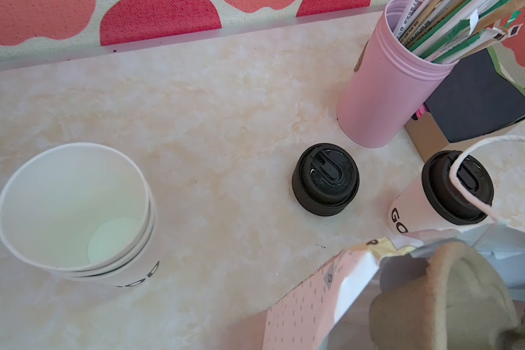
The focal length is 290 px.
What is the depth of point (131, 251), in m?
0.217
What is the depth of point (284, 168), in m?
0.419
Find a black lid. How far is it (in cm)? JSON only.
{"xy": [326, 174], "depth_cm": 38.3}
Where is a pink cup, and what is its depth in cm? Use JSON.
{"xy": [395, 80], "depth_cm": 36.3}
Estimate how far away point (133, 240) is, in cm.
21.1
